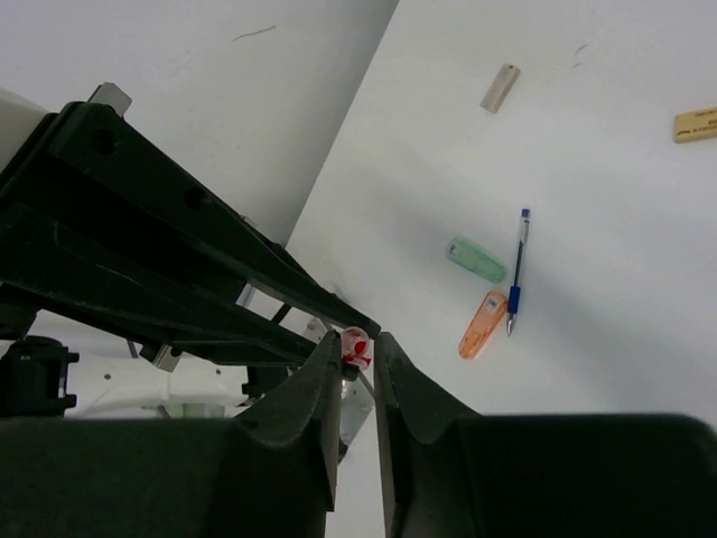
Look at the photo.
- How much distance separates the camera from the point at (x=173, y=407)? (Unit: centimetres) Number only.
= 55.2
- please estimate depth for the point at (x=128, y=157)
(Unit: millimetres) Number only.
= 142
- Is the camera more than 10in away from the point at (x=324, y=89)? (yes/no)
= Yes.
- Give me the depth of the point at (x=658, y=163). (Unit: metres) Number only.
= 0.386
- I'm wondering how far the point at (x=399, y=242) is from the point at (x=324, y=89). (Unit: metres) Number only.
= 0.370
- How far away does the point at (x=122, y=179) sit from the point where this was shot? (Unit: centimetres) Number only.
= 14.2
